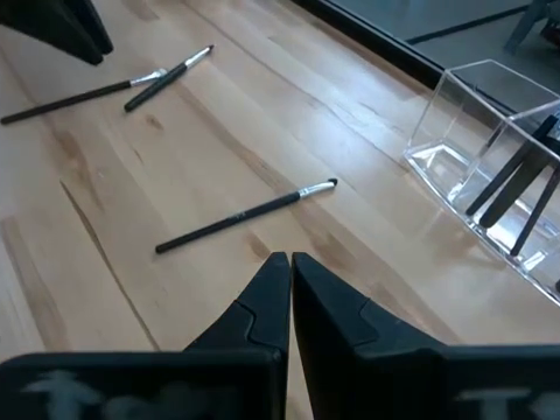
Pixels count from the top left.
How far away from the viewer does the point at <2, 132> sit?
About 26.8 centimeters.
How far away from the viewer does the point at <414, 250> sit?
About 26.0 centimeters.
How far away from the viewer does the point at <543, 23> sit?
About 280.1 centimeters.
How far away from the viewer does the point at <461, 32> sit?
About 265.3 centimeters.
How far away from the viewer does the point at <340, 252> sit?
About 24.8 centimeters.
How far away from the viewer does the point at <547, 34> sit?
About 274.3 centimeters.
